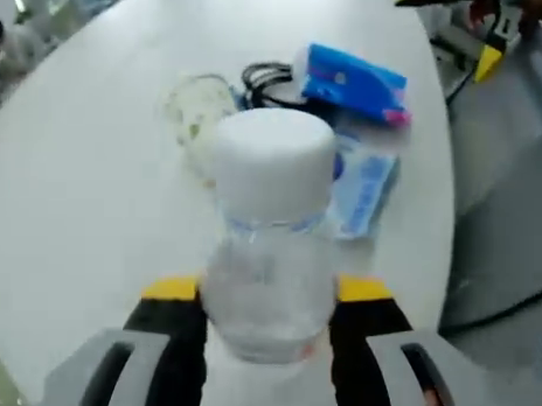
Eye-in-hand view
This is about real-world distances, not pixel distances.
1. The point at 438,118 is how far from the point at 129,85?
0.498 m
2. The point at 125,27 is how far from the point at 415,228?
0.811 m
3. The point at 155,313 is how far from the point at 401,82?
0.320 m
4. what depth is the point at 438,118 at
0.281 m
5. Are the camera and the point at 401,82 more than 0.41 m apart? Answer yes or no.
No
